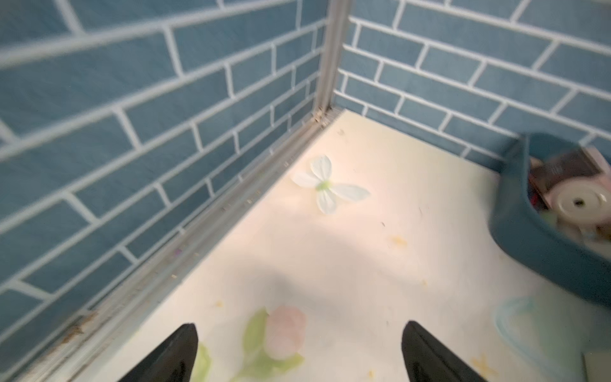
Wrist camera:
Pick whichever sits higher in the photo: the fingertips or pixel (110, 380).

the fingertips

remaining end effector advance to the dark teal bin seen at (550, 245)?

~12.8cm

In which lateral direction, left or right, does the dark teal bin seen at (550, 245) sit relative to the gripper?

right

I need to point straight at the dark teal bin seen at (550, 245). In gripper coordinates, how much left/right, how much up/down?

right by 27.7cm / down by 5.5cm

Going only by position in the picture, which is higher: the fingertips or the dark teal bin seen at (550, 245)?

the dark teal bin seen at (550, 245)

